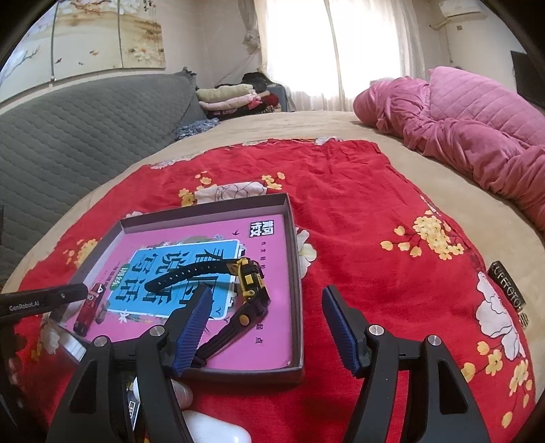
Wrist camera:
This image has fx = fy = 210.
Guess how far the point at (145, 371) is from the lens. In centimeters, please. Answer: Approximately 4.8 centimeters.
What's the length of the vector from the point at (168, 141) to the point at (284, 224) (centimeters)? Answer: Approximately 128.1 centimeters.
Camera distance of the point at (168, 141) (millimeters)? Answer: Approximately 1178 millimeters.
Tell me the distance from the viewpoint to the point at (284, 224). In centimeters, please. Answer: Approximately 27.1 centimeters.
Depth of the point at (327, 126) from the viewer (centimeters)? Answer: Approximately 85.9 centimeters.
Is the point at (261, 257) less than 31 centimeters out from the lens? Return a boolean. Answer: True
